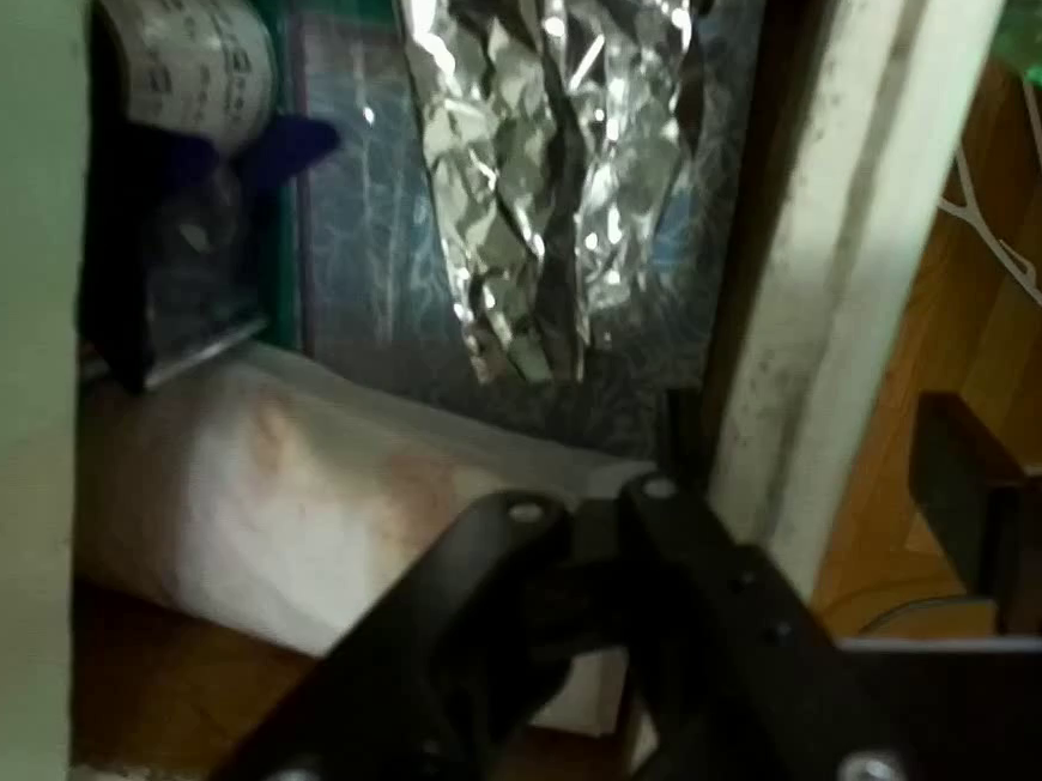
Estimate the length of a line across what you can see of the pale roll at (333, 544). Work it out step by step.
Real size: about 7.7 cm
Endpoints: (301, 652), (381, 392)
Size in the image = sqrt((381 - 301)^2 + (652 - 392)^2) = 272 px
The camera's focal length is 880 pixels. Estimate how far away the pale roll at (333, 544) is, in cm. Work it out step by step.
Depth = focal length * real size / size in the image = 880 * 7.7 / 272 = 24.9 cm
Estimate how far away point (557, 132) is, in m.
0.224
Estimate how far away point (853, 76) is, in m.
0.136
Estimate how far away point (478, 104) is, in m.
0.226
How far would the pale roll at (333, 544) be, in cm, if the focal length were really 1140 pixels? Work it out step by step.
Depth = focal length * real size / size in the image = 1140 * 7.7 / 272 = 32.3 cm
